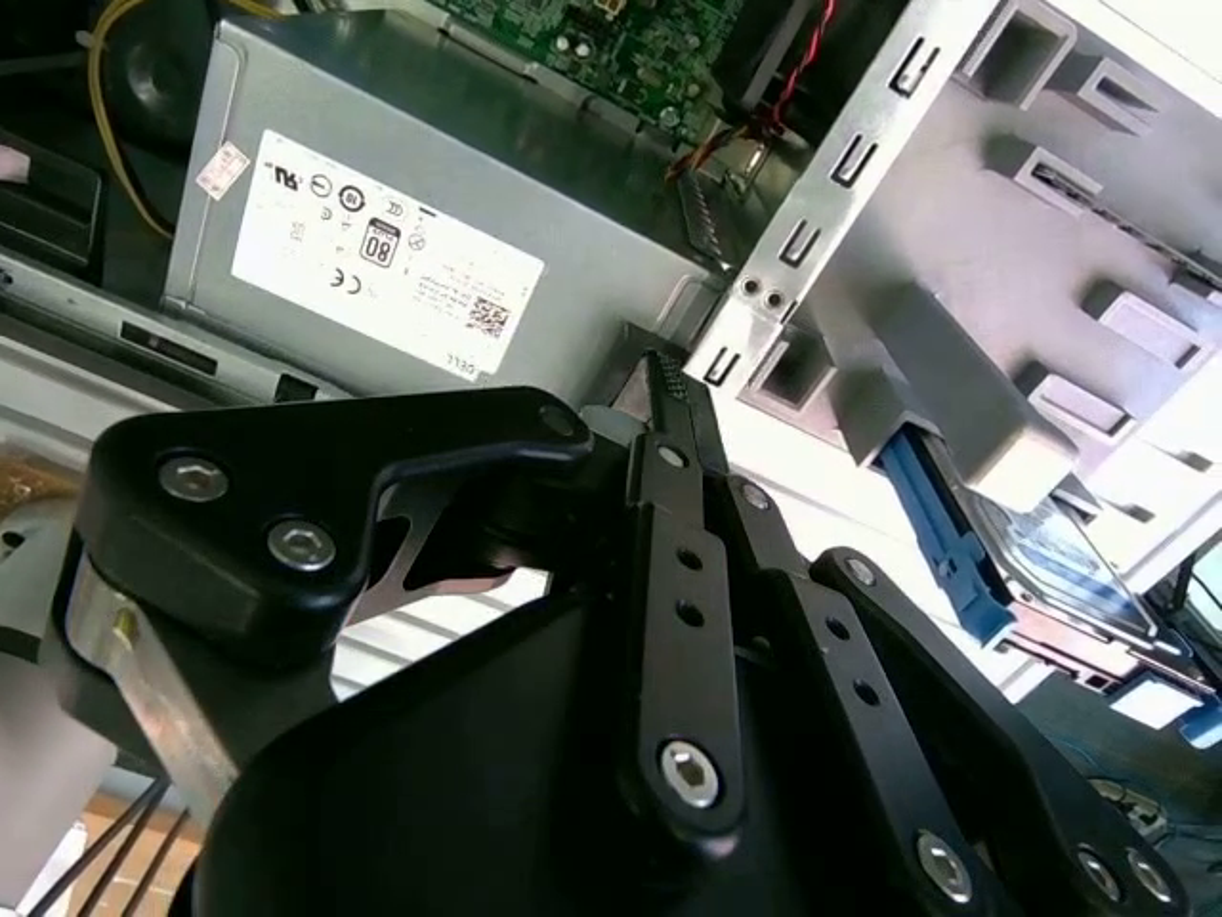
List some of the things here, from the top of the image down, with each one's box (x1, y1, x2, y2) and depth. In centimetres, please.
1. green circuit board: [432, 0, 743, 143]; 30.1 cm
2. yellow cable: [86, 0, 281, 239]; 26.1 cm
3. silver power supply unit: [166, 11, 726, 403]; 19.6 cm
4. blue plastic drive bracket: [878, 428, 1016, 648]; 28.7 cm

